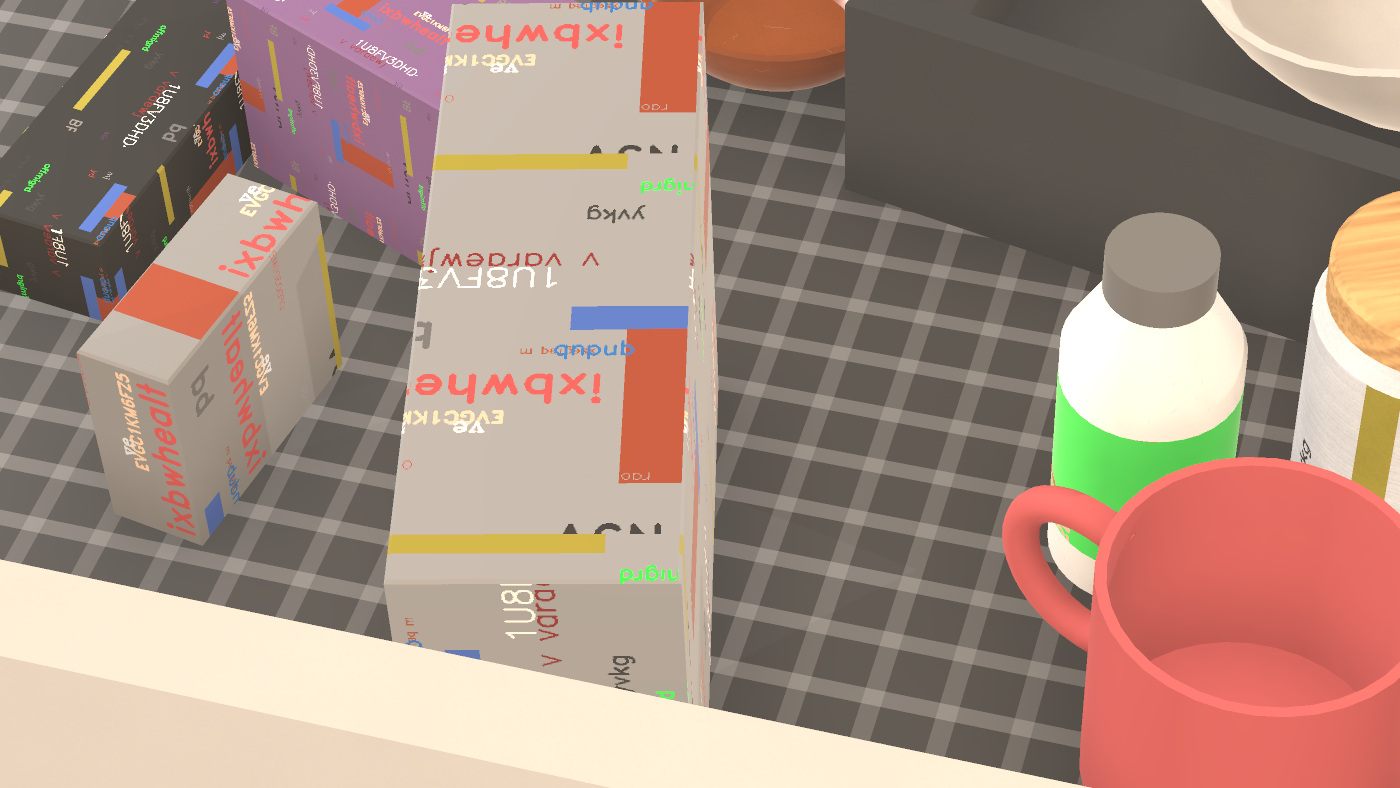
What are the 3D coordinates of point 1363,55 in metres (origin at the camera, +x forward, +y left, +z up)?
(1.069, -0.211, 0.108)

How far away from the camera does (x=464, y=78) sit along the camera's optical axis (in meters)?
0.88

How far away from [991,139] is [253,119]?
9.15 inches

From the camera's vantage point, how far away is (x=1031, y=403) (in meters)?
0.99

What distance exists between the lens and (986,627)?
3.061 ft

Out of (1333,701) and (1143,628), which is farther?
(1143,628)

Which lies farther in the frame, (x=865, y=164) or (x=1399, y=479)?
(x=865, y=164)

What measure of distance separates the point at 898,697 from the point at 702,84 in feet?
0.58

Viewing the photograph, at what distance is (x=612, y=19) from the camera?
0.89 metres

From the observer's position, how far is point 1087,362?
34.88 inches

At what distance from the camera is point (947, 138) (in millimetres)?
1020

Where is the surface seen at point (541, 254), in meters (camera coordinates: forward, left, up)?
(0.828, 0.039, 0.034)

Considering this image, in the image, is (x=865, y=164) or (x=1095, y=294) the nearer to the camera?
(x=1095, y=294)

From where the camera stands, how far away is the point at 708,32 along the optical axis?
1106 mm

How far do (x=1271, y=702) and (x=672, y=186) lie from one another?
22.0 centimetres

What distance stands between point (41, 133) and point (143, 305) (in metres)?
0.12

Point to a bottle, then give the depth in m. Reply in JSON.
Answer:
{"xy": [1144, 373], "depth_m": 0.877}

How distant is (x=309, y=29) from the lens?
1.00 meters
